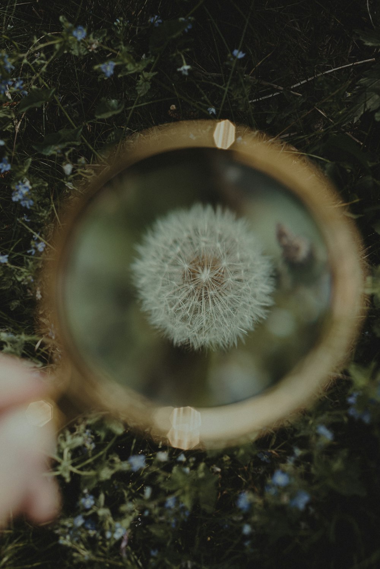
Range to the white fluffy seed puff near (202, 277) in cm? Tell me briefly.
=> Its depth is about 16.3 centimeters.
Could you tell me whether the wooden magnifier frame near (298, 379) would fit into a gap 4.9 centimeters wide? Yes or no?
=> No.
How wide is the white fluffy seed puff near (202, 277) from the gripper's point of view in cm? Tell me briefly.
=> roughly 4.4 centimeters
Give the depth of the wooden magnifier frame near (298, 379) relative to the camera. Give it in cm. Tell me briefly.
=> It's 14.4 centimeters away.
